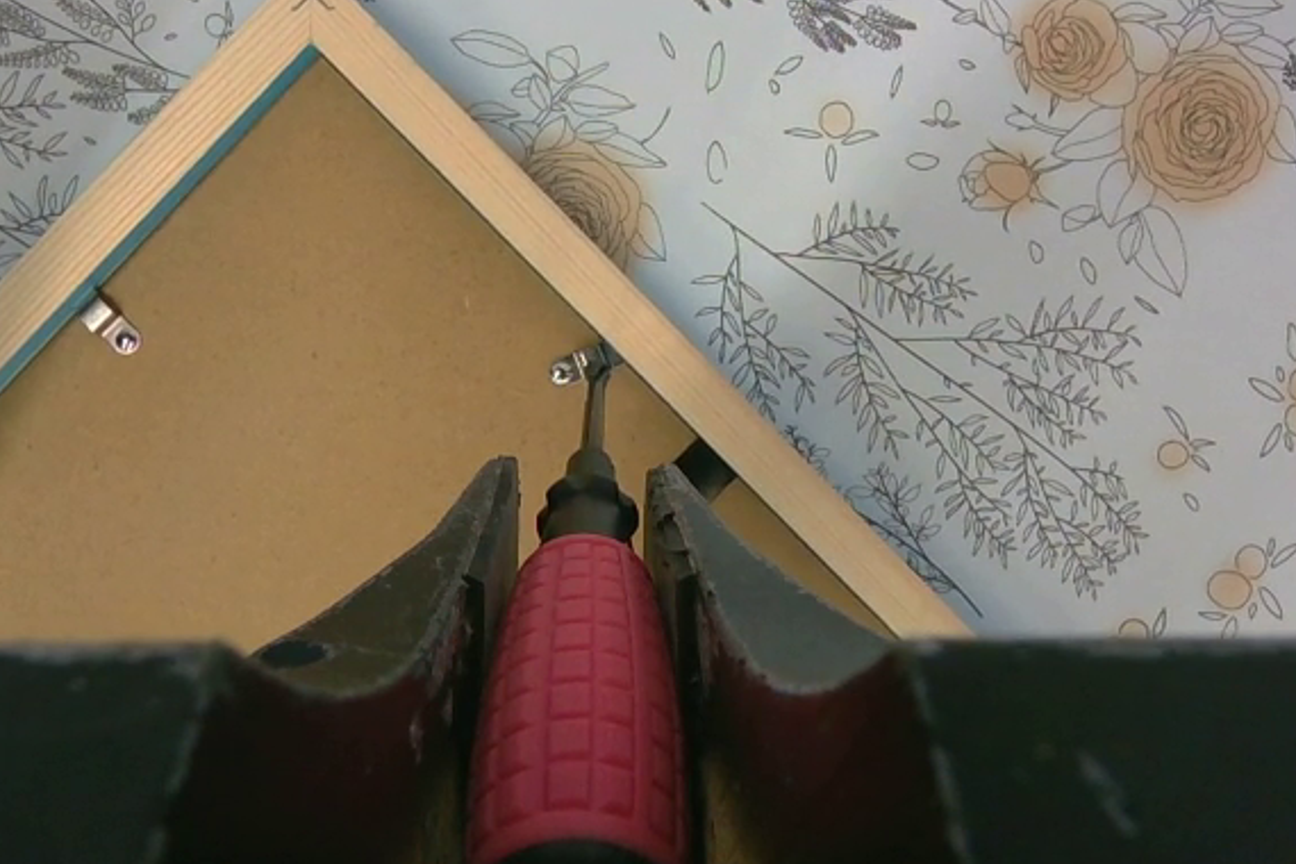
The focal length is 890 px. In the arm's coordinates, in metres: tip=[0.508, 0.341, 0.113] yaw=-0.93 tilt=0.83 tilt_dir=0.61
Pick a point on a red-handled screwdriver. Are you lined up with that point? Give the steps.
Red-handled screwdriver: pixel (576, 801)
Spot straight below the gripper: (581, 483)
Offset right in the image ≈ -0.003 m
Offset up in the image ≈ -0.015 m
Image right, in the arm's axes = (cos(yaw), sin(yaw)) = (cos(-0.93), sin(-0.93)) = (0.598, -0.802)
Image up, in the arm's axes = (-sin(yaw), cos(yaw)) = (0.802, 0.598)
Move = offset right · image right + offset up · image up = -0.003 · (0.598, -0.802) + (-0.015) · (0.802, 0.598) = (-0.014, -0.007) m
Goal = tip + move = (0.508, 0.341) + (-0.014, -0.007) = (0.494, 0.334) m
Distance to move = √((-0.014)² + (-0.007)²) = 0.016 m
Lined up (within 0.02 m)? 0.016 < 0.02, so yes
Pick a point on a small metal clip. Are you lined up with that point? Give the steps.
Small metal clip: pixel (101, 317)
Spot straight below the gripper: (581, 483)
Offset right in the image ≈ -0.121 m
Offset up in the image ≈ 0.030 m
Image right, in the arm's axes = (cos(yaw), sin(yaw)) = (cos(-0.93), sin(-0.93)) = (0.598, -0.802)
Image up, in the arm's axes = (-sin(yaw), cos(yaw)) = (0.802, 0.598)
Move = offset right · image right + offset up · image up = -0.121 · (0.598, -0.802) + 0.030 · (0.802, 0.598) = (-0.048, 0.115) m
Goal = tip + move = (0.508, 0.341) + (-0.048, 0.115) = (0.460, 0.456) m
Distance to move = √((-0.048)² + 0.115²) = 0.125 m
Lined up (within 0.02 m)? 0.125 ≥ 0.02, so no
